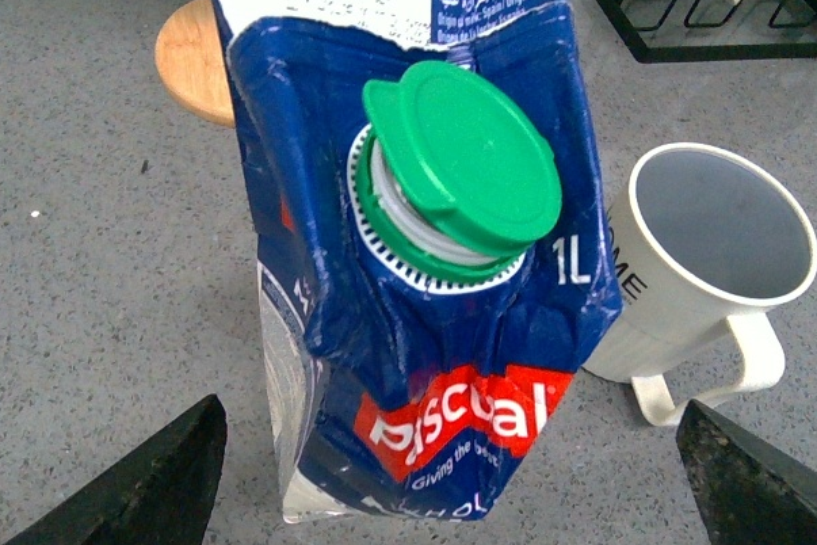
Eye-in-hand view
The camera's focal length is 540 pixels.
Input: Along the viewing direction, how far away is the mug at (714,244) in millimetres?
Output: 266 mm
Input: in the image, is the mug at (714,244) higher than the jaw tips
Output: yes
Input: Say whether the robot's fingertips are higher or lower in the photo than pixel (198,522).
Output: higher
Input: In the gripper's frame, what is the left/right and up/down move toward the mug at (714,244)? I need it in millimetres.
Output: 148 mm to the right, then 34 mm down
